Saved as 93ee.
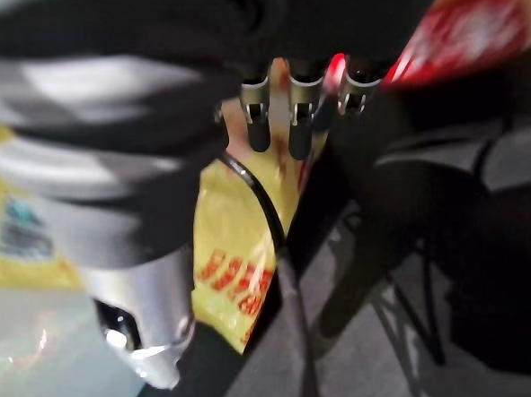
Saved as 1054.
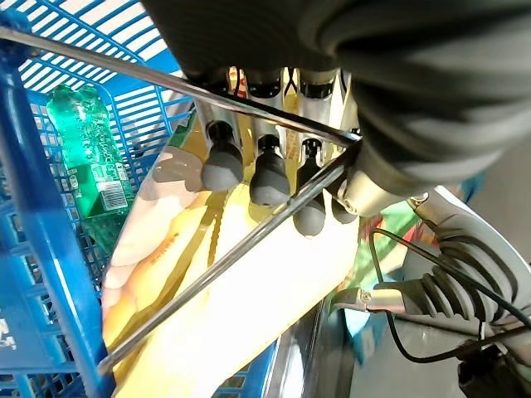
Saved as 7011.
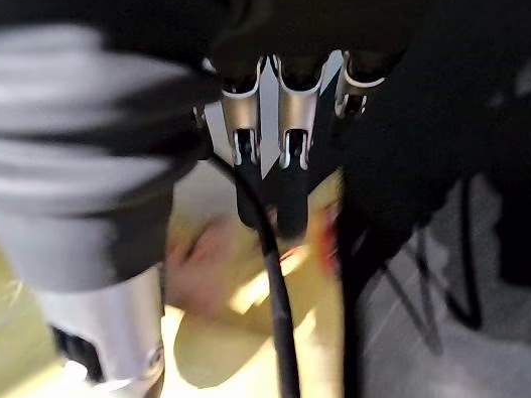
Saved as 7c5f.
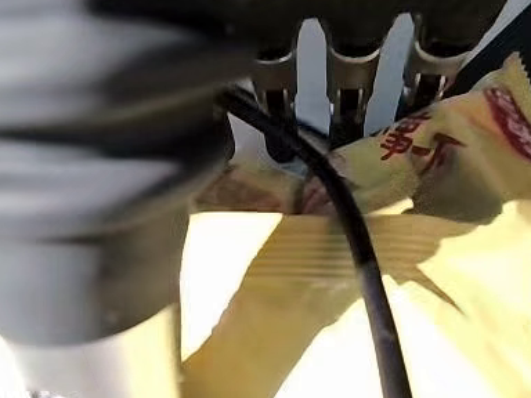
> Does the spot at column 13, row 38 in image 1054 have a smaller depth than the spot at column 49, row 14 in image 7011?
No
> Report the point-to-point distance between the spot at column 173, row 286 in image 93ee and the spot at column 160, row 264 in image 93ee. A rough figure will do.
Approx. 0.01 m
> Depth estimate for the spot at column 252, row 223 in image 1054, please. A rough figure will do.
Approx. 0.15 m
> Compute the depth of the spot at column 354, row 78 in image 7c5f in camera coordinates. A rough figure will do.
Approx. 0.14 m
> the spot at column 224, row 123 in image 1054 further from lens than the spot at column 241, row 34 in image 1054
Yes
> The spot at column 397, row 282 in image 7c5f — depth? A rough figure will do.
Approx. 0.12 m
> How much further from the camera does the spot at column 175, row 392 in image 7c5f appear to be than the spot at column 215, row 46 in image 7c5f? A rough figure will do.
Approx. 0.03 m
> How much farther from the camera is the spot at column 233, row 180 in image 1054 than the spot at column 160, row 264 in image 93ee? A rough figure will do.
0.04 m
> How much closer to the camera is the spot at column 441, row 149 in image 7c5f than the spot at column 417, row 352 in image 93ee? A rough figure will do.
0.03 m
